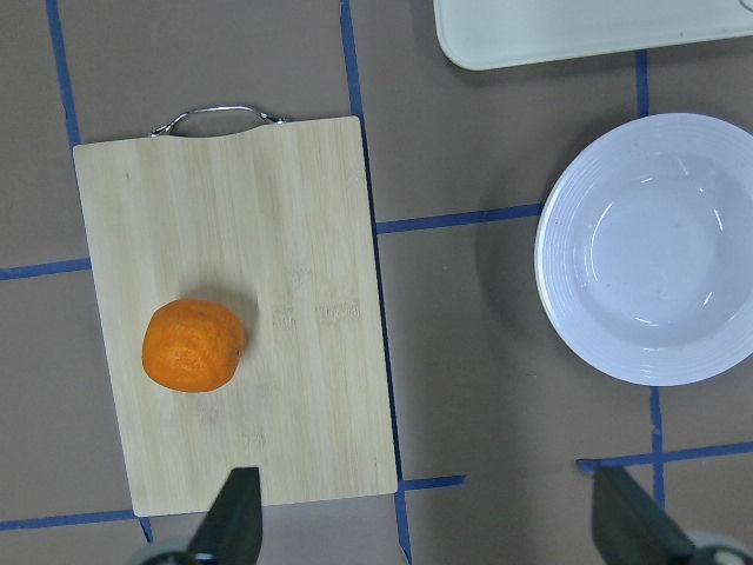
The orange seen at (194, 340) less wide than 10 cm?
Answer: yes
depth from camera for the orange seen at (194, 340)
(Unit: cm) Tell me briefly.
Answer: Measured from the camera, the orange seen at (194, 340) is 40.7 cm away.
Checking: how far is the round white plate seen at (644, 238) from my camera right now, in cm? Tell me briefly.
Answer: The round white plate seen at (644, 238) lies at roughly 46.6 cm from the camera.
